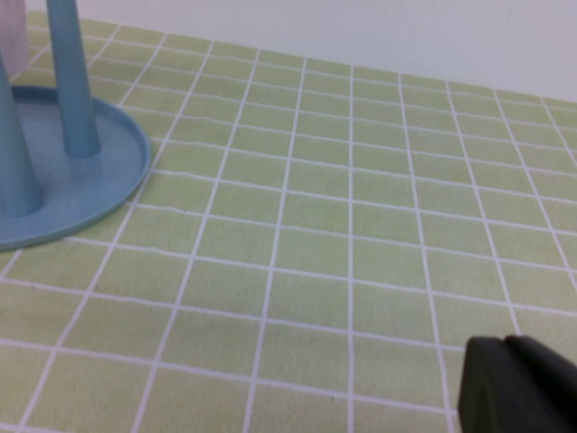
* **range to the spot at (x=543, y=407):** 8.6 cm.
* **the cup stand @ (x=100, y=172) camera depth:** 37.8 cm.
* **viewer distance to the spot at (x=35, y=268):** 30.8 cm.
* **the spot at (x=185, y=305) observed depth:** 30.2 cm.
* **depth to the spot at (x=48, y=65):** 49.3 cm.
